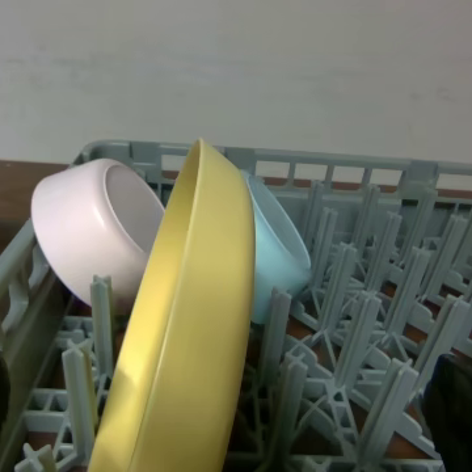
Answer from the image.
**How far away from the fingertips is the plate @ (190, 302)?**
0.8 in, roughly.

